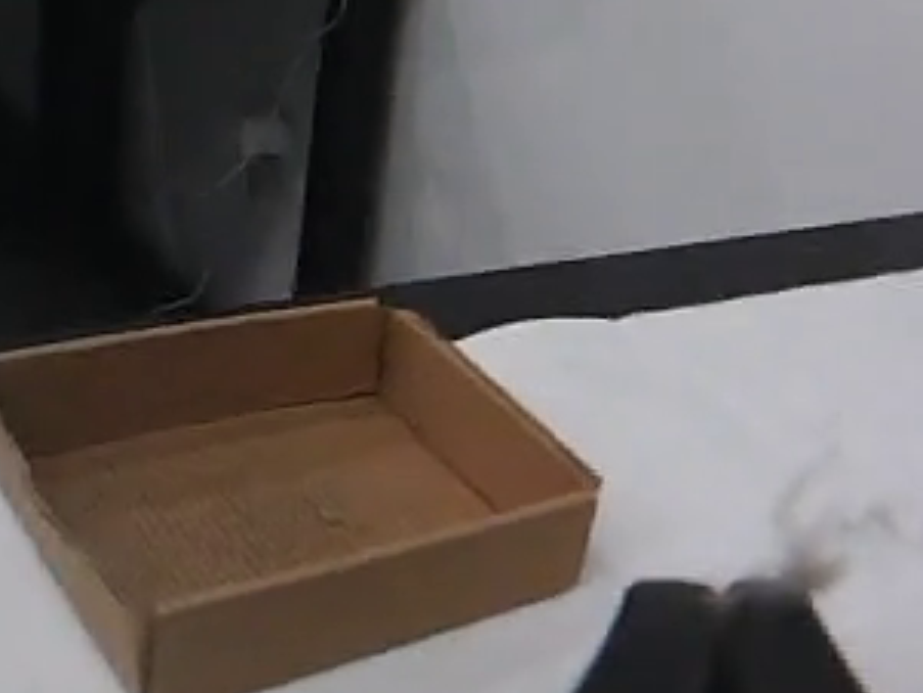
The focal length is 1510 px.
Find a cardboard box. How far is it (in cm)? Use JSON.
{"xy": [274, 495], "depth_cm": 52.4}
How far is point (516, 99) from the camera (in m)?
1.38
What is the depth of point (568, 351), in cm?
67.1
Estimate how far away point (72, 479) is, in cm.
51.2
